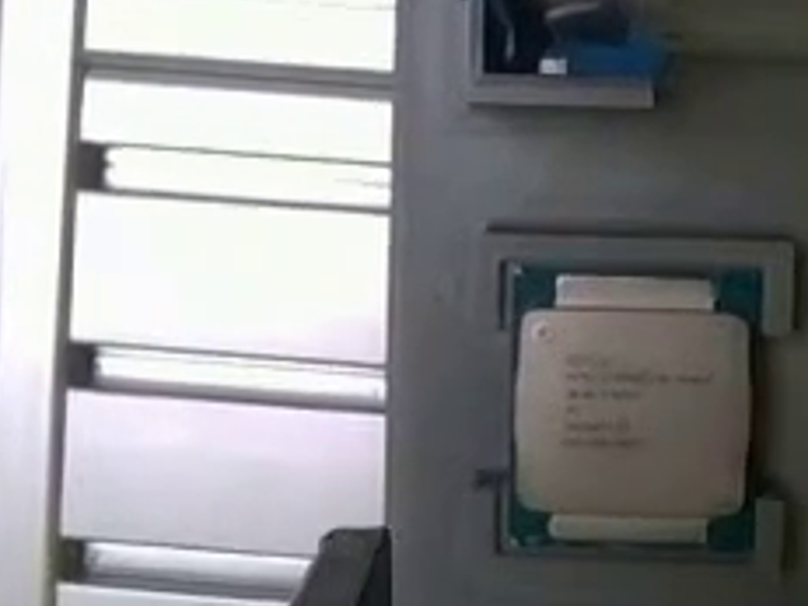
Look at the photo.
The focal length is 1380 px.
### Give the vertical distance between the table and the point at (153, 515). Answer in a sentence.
It's 0 mm up.

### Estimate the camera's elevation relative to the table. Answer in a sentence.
It's 269 mm up.

